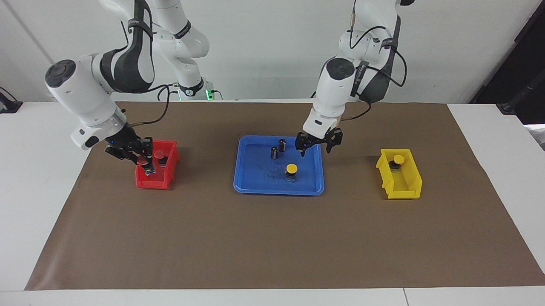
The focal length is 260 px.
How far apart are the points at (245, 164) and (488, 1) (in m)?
1.701
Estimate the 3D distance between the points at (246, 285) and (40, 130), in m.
1.090
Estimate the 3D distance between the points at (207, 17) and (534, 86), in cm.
166.5
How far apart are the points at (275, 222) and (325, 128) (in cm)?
38.9
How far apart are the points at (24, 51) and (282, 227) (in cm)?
198.0
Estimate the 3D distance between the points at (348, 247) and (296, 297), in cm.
23.1
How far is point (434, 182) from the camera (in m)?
1.010
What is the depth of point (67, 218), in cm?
89.7
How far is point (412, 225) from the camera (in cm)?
90.3
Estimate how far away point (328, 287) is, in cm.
78.8
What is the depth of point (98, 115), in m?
0.612
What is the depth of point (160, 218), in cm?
90.2
